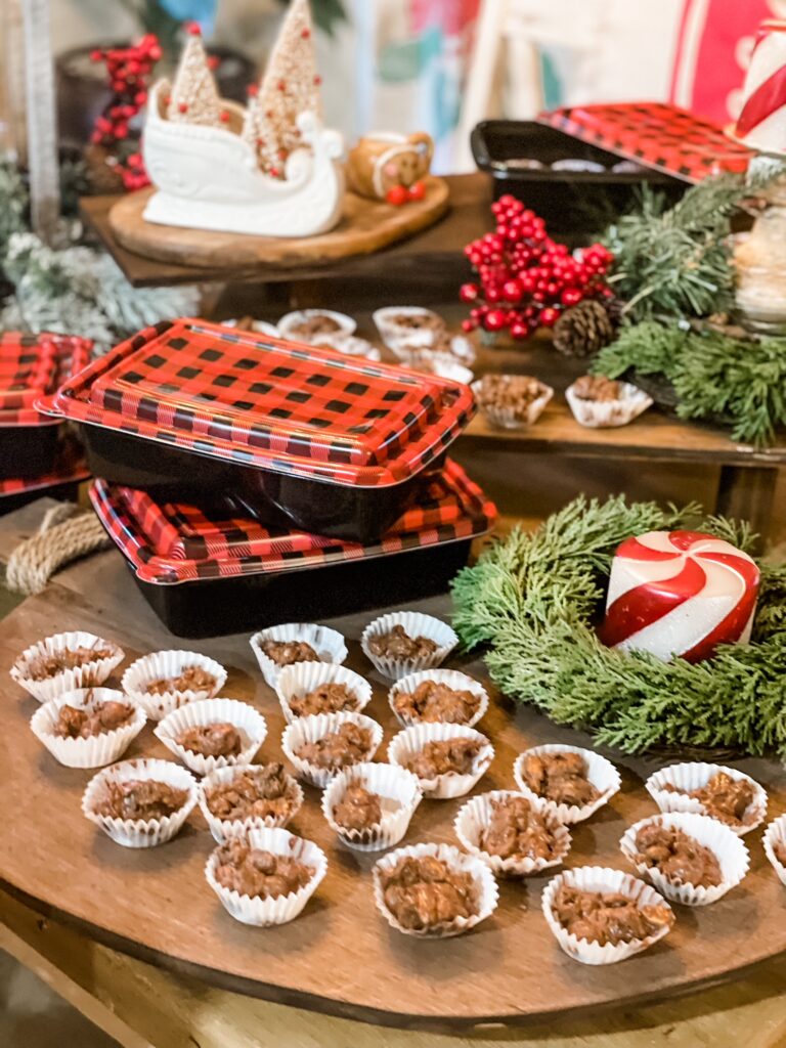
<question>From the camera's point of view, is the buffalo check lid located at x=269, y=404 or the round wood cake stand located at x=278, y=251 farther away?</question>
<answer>The round wood cake stand lies farther out.</answer>
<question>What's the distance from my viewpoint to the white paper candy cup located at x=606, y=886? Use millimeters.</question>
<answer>That's 814 mm.</answer>
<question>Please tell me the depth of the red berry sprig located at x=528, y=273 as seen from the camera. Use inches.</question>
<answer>It's roughly 45.4 in from the lens.</answer>
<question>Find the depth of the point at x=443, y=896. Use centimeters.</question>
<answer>Looks like 79.4 cm.</answer>
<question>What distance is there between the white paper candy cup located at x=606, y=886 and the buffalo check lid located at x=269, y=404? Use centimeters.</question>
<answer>It comes to 30.5 cm.</answer>
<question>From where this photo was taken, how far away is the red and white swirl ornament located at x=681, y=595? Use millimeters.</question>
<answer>It's roughly 886 mm from the lens.</answer>
